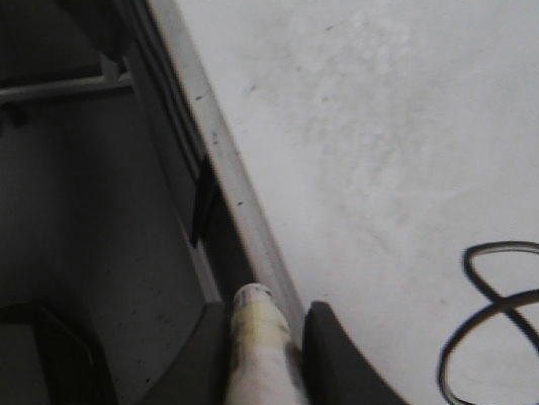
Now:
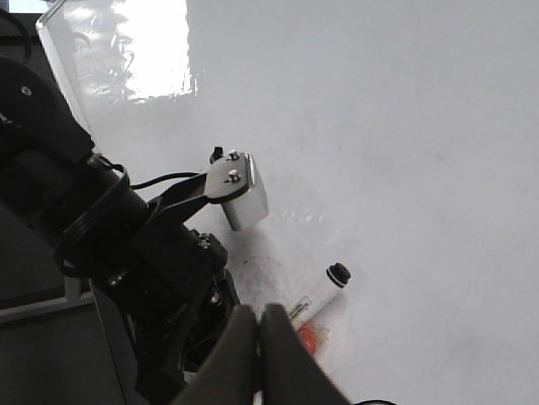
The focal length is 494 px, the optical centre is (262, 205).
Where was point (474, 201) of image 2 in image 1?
out of view
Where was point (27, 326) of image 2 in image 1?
[66, 104]
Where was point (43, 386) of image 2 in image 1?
[87, 165]
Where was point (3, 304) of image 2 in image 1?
[39, 78]
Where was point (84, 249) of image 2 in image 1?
moved
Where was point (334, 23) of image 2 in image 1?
out of view
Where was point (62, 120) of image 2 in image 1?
moved
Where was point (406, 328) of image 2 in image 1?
out of view
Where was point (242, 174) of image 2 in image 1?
out of view
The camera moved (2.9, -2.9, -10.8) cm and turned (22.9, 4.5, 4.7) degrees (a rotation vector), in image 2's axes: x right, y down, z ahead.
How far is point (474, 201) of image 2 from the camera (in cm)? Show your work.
In image 1: out of view, so can't triangulate
Estimated depth ~ 31.6 cm
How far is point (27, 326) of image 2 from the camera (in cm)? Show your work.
In image 1: (66, 104)
Lens distortion: small
With the camera's turn undone = (66, 104) rotated by (-22.9, -4.5, -4.7) degrees = (18, 323)
Shift in x = 18 - 27 = -9 px, too small to triangulate
Estimated depth ~ 128.1 cm
